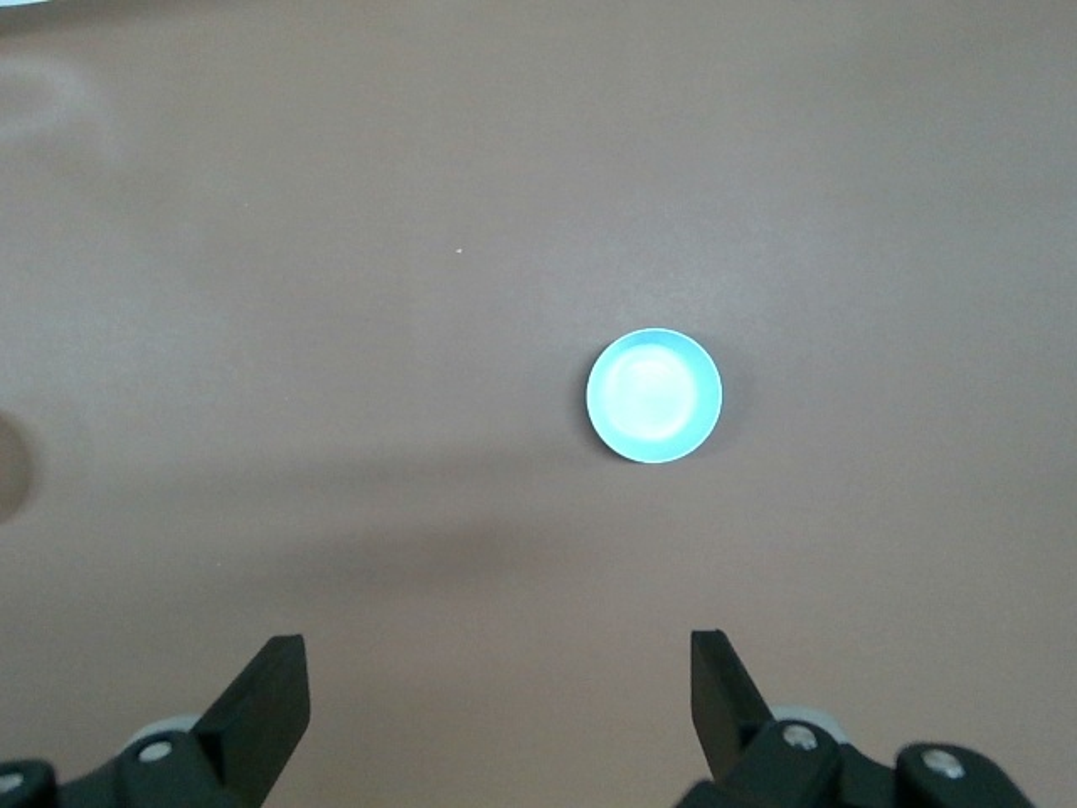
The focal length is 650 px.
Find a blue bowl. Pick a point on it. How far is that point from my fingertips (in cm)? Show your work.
Where the fingertips would meet: at (499, 643), depth ~ 16.4 cm
Blue bowl: at (655, 396), depth ~ 61.9 cm
Forward = object depth - fingertip depth = 61.9 - 16.4 = 45.5 cm
Right of the fingertips ~ 11.8 cm
Down from the fingertips ~ -6.9 cm
Distance = sqrt(forward**2 + right**2 + down**2) = sqrt(45.5**2 + 11.8**2 + (-6.9)**2) = 47.5 cm
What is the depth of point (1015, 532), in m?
0.621
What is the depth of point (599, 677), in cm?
64.8
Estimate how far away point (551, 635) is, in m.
0.647
